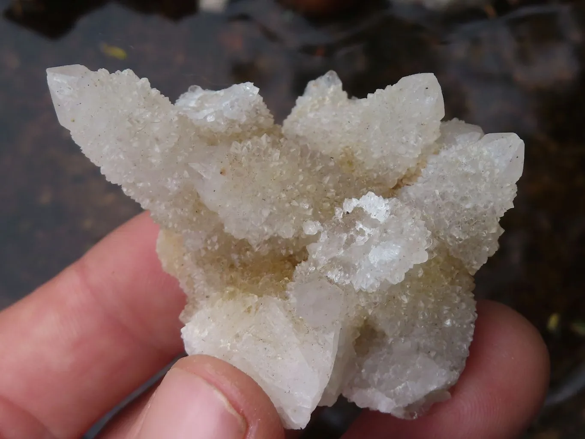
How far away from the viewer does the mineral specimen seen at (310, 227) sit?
about 0.114 m
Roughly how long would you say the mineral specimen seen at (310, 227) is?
about 0.069 m
